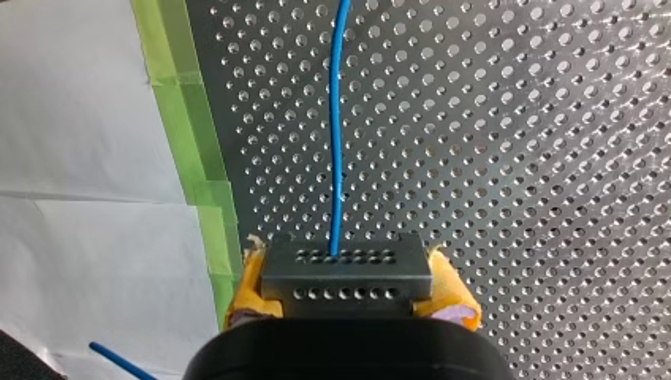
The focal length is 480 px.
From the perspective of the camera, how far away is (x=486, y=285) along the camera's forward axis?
45.2 cm

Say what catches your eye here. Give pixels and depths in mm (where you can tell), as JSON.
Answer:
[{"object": "dark grey rectangular connector", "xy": [347, 268]}, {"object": "thin blue cable", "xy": [337, 159]}, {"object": "silver perforated metal counter", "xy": [515, 159], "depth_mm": 397}, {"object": "white sheet", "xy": [79, 159], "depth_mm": 490}]

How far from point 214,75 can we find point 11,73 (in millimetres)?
212

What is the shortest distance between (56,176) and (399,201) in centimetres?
36.6

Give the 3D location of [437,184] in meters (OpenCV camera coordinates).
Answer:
(0.088, -0.017, 0.418)

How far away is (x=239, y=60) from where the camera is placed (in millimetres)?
407

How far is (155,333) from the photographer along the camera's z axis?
1.906 ft

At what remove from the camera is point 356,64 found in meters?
0.390

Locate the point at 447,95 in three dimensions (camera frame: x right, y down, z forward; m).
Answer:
(0.088, -0.087, 0.385)

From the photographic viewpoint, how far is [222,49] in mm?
406

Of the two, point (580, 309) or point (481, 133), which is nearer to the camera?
point (481, 133)

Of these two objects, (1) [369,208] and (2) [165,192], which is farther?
(2) [165,192]

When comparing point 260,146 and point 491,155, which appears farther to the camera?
point 260,146

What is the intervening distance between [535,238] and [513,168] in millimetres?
70

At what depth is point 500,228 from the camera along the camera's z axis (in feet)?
1.393

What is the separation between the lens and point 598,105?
0.367 meters

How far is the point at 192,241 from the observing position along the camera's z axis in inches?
19.72

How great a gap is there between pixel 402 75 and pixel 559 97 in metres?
0.122
